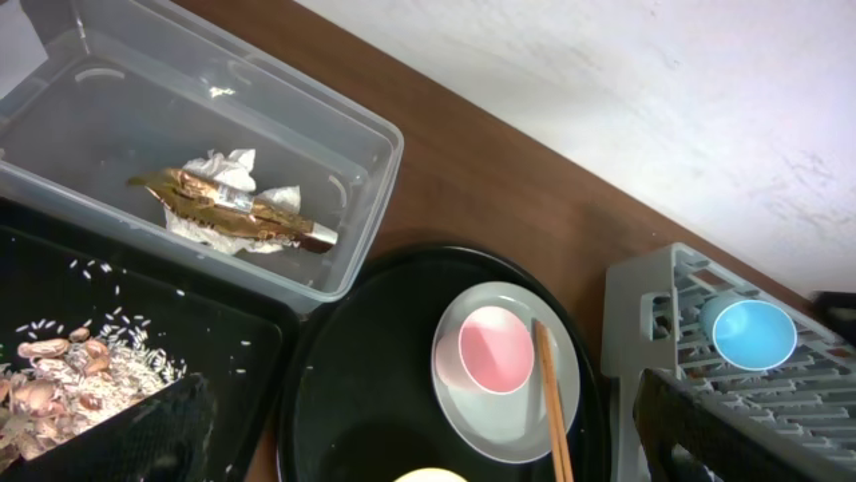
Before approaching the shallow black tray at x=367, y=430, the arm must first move 5.9 cm to the left and 26.5 cm down.
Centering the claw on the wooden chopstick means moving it 13.1 cm to the right and 31.4 cm down.
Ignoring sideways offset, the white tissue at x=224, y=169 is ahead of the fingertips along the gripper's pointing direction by 29.9 cm.
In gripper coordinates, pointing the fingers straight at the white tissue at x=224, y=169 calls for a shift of 18.2 cm to the left and 3.8 cm down.
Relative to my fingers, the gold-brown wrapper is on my left.
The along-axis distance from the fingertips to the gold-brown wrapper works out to 27.1 cm.
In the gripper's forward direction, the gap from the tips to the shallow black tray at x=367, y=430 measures 21.6 cm.
